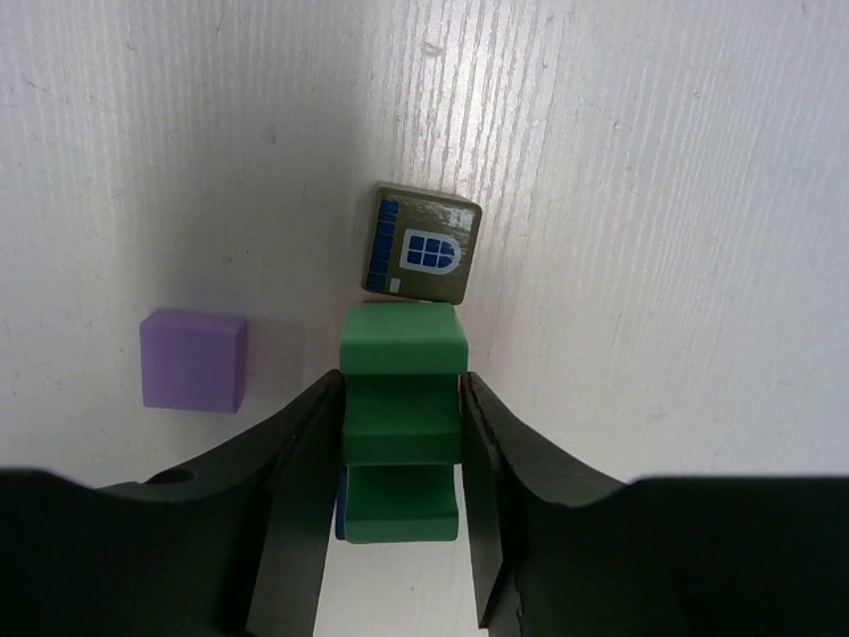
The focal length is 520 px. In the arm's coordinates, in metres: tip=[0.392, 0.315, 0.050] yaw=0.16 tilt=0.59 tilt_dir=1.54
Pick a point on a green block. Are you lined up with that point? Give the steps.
Green block: pixel (402, 425)
Going straight down, the gripper lands at: (402, 384)
Offset right in the image ≈ -0.002 m
Offset up in the image ≈ -0.001 m
Image right, in the arm's axes = (cos(yaw), sin(yaw)) = (cos(0.16), sin(0.16)) = (0.987, 0.159)
Image up, in the arm's axes = (-sin(yaw), cos(yaw)) = (-0.159, 0.987)
Move = offset right × image right + offset up × image up = -0.002 × (0.987, 0.159) + (-0.001) × (-0.159, 0.987) = (-0.002, -0.001) m
Target = tip + move = (0.392, 0.315) + (-0.002, -0.001) = (0.390, 0.314) m
Distance to move = √((-0.002)² + (-0.001)²) = 0.002 m
Lined up (within 0.02 m)? 0.002 < 0.02, so yes
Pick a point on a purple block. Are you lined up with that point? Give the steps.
Purple block: pixel (194, 360)
Going straight down, the gripper lands at: (402, 384)
Offset right in the image ≈ -0.065 m
Offset up in the image ≈ 0.001 m
Image right, in the arm's axes = (cos(yaw), sin(yaw)) = (cos(0.16), sin(0.16)) = (0.987, 0.159)
Image up, in the arm's axes = (-sin(yaw), cos(yaw)) = (-0.159, 0.987)
Move = offset right × image right + offset up × image up = -0.065 × (0.987, 0.159) + 0.001 × (-0.159, 0.987) = (-0.064, -0.009) m
Target = tip + move = (0.392, 0.315) + (-0.064, -0.009) = (0.328, 0.306) m
Distance to move = √((-0.064)² + (-0.009)²) = 0.065 m
Lined up (within 0.02 m)? 0.065 ≥ 0.02, so no
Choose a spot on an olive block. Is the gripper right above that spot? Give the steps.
Olive block: pixel (422, 252)
Going straight down, the gripper lands at: (402, 384)
Offset right in the image ≈ 0.006 m
Offset up in the image ≈ 0.038 m
Image right, in the arm's axes = (cos(yaw), sin(yaw)) = (cos(0.16), sin(0.16)) = (0.987, 0.159)
Image up, in the arm's axes = (-sin(yaw), cos(yaw)) = (-0.159, 0.987)
Move = offset right × image right + offset up × image up = 0.006 × (0.987, 0.159) + 0.038 × (-0.159, 0.987) = (0.000, 0.038) m
Target = tip + move = (0.392, 0.315) + (0.000, 0.038) = (0.392, 0.353) m
Distance to move = √(0.000² + 0.038²) = 0.038 m
Lined up (within 0.02 m)? 0.038 ≥ 0.02, so no
